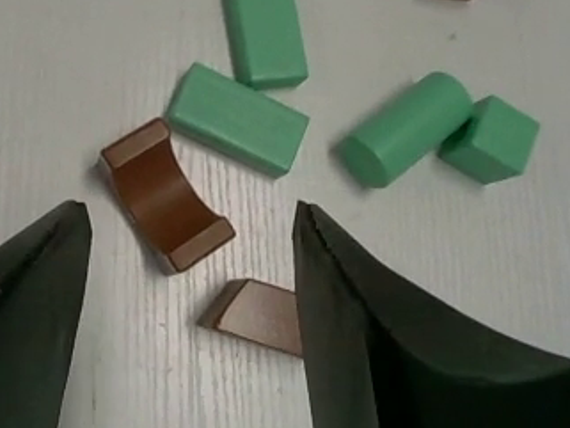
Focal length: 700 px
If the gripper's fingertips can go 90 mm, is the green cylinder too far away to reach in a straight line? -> yes
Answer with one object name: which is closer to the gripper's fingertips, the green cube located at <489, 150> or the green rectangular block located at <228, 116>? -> the green rectangular block
